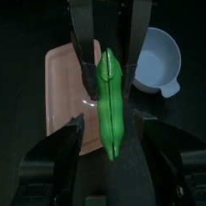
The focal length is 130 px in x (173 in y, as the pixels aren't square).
In this image, the depth of the bowl at (159, 61) is roughly 374 mm.
The scene depth at the board at (64, 88) is 383 mm.
The spot at pixel (44, 10) sits 519 mm from the camera.
From the lens, the spot at pixel (164, 113) is about 336 mm away.
The scene depth at the spot at pixel (42, 47) is 449 mm.
